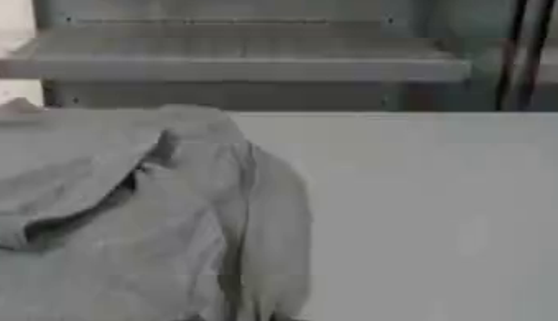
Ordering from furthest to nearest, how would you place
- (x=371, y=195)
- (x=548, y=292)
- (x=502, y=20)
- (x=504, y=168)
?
(x=502, y=20)
(x=504, y=168)
(x=371, y=195)
(x=548, y=292)

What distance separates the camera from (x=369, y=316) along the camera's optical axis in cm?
24.1

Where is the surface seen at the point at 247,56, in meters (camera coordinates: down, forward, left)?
(-0.194, 1.061, 0.062)

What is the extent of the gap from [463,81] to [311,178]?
0.818 m

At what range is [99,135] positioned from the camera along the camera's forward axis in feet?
1.446

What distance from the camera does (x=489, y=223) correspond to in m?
0.333

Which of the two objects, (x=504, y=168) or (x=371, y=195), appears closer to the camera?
(x=371, y=195)

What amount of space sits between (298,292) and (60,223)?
0.464 ft

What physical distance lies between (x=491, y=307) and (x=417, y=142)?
226mm

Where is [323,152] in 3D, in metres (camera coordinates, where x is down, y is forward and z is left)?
(-0.005, 0.432, -0.033)

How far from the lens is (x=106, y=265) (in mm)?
260

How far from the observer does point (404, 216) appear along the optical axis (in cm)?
33.5

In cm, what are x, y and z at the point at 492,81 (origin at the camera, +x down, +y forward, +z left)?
(-13.6, 101.8, -37.4)

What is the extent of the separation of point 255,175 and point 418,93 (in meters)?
1.084

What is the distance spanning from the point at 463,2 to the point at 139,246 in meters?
1.051

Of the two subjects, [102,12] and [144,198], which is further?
[102,12]

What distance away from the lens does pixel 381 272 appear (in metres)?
0.276

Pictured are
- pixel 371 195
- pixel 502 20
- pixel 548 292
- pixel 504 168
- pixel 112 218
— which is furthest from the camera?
pixel 502 20

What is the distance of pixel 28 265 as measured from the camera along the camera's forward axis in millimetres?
260

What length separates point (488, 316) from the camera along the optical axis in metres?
0.247

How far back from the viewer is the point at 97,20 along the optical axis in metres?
1.354

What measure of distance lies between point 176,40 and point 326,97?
0.417 m

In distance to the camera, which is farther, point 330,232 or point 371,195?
point 371,195
